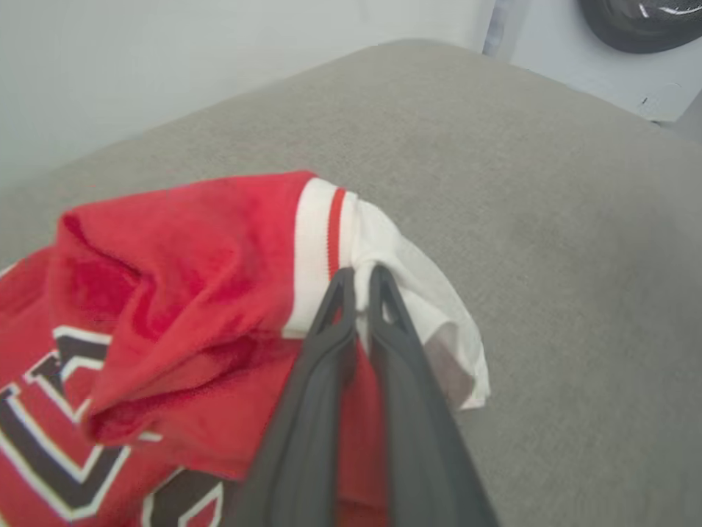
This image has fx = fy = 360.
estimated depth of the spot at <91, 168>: 28.6 cm.
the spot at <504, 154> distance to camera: 30.1 cm.
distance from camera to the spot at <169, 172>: 27.4 cm.
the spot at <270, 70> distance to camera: 52.4 cm.
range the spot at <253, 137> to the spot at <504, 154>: 21.8 cm.
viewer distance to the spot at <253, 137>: 31.0 cm.
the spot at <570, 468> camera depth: 15.6 cm.
